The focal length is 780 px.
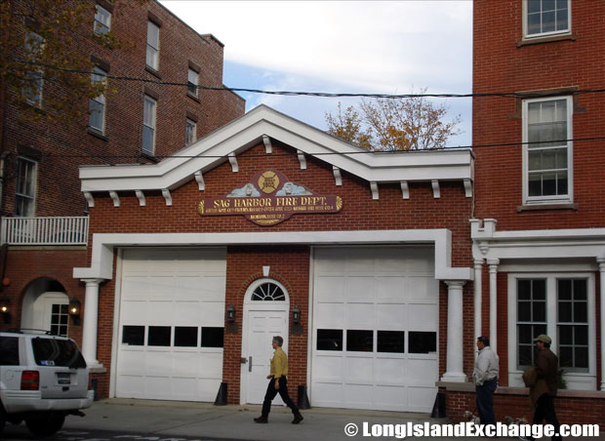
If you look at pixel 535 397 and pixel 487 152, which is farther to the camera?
pixel 487 152

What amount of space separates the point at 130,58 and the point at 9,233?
956cm

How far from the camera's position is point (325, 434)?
46.0 ft

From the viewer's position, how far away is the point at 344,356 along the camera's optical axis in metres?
17.8

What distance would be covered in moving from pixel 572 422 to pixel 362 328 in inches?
196

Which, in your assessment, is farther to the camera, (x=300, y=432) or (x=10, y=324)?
(x=10, y=324)

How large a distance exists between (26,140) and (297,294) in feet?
33.6

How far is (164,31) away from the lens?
30.8 meters

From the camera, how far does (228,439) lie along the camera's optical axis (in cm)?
1334

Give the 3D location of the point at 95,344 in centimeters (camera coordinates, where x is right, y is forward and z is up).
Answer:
(-510, 1919, -306)

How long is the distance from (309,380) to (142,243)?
17.2 ft

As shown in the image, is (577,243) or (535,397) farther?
(577,243)

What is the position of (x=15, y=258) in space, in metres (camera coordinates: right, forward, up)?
(-7.65, 20.78, -1.00)

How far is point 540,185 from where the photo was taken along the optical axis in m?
16.3

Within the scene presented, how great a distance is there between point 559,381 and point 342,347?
4.86 metres

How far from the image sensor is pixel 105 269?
19.4 metres

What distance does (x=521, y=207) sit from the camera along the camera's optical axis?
634 inches

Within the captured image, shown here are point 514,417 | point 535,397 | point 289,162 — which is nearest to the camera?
point 535,397

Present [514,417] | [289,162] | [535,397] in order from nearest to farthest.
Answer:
[535,397] < [514,417] < [289,162]

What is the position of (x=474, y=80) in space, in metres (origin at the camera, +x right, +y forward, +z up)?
(3.77, 17.06, 3.06)

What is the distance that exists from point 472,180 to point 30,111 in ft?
40.2

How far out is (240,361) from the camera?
18.2 meters

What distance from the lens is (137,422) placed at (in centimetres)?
1542
